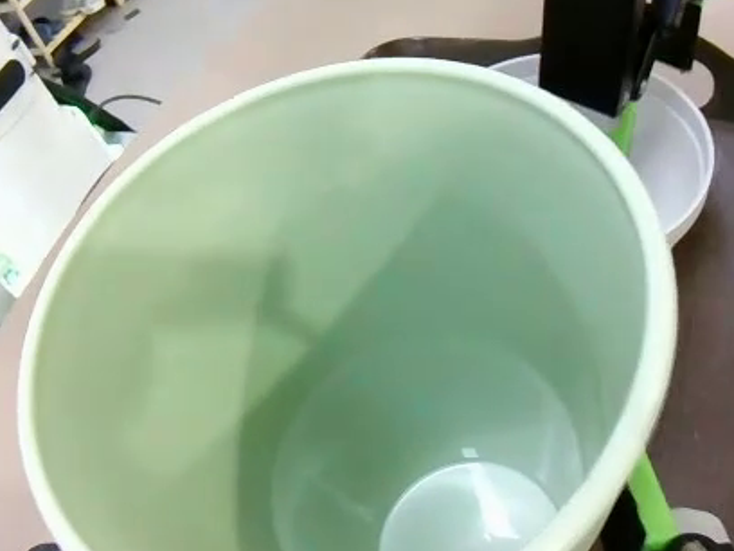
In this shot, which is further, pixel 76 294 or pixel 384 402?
pixel 384 402

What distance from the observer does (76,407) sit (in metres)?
0.095

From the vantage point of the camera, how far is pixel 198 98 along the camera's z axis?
416 millimetres

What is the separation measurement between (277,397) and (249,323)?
0.021m

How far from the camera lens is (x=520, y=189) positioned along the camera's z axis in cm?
11.5

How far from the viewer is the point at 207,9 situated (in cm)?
235.7

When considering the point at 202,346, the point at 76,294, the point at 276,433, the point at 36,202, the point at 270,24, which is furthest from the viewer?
the point at 36,202

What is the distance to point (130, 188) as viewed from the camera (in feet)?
0.358

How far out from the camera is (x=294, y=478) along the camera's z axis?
0.500ft

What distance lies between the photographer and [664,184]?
0.237 metres

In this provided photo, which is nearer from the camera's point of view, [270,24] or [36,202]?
[270,24]

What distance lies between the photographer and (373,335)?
154 millimetres

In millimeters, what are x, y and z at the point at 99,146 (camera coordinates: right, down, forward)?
(-250, -118, 567)

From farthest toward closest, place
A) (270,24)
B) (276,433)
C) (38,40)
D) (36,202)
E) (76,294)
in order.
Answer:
(38,40) → (36,202) → (270,24) → (276,433) → (76,294)

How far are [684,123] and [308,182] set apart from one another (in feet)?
0.560

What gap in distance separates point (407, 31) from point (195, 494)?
13.82 inches

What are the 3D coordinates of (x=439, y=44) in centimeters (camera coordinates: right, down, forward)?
(3.9, -12.7, 34.3)

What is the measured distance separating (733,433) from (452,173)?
0.504 ft

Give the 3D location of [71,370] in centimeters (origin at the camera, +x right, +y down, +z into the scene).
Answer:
(-4.7, 1.5, 9.7)

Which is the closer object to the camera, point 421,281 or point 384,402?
point 421,281

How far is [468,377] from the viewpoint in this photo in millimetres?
161

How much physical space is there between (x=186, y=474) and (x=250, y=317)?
35mm
